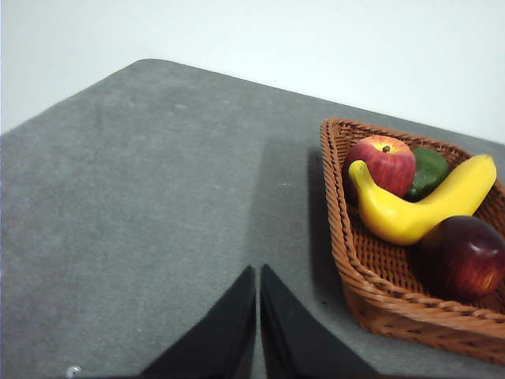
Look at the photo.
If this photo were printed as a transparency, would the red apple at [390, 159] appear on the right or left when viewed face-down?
Left.
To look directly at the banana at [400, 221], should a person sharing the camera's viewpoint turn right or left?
Right.
